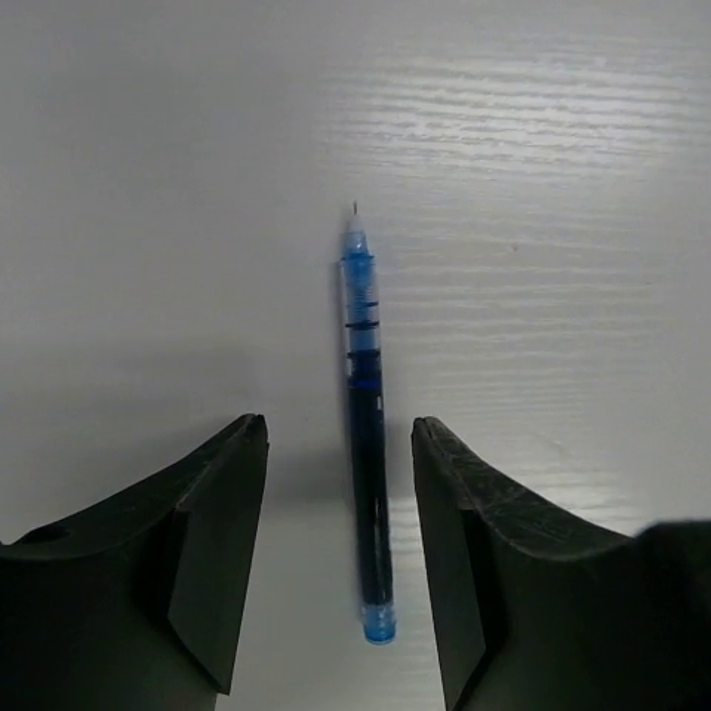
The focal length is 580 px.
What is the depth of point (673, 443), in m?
0.17
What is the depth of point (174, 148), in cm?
14.9
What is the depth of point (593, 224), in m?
0.16
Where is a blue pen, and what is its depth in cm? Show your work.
Pixel: (366, 418)
Endpoints: (354, 205), (378, 642)
Size in the image = √((378 - 354)² + (642 - 205)²) = 438 px
Real size ≈ 12.5 cm
Depth = focal length · real size / size in the image = 580 · 12.5 / 438 = 16.6 cm
